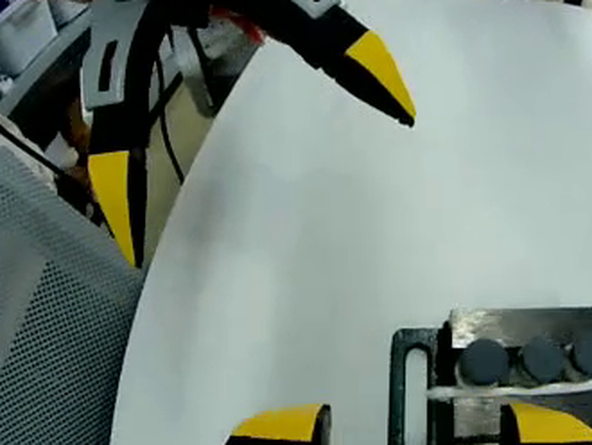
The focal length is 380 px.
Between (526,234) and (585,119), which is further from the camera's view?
(585,119)

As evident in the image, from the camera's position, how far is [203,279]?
0.261m

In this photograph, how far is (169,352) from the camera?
0.772 feet

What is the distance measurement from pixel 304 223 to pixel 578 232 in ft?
0.633

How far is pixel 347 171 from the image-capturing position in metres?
0.284

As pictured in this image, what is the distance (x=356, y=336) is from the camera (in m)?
0.210

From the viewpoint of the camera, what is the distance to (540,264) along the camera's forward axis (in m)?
0.202

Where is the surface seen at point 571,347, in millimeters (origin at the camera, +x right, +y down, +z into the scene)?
(118, 57, 129)

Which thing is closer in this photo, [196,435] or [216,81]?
[196,435]

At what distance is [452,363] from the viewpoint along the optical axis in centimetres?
15.1

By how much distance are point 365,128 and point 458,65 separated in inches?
5.30

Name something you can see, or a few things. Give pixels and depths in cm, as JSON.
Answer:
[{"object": "dark grey rubber stopper", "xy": [542, 361], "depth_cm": 11.9}]

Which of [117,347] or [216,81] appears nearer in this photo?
[117,347]

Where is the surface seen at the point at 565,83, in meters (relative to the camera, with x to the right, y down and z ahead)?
(0.263, -0.147, 0.294)

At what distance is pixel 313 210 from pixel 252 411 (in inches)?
5.56

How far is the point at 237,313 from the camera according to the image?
0.784ft

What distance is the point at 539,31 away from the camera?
0.360 meters

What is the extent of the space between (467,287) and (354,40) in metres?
0.154
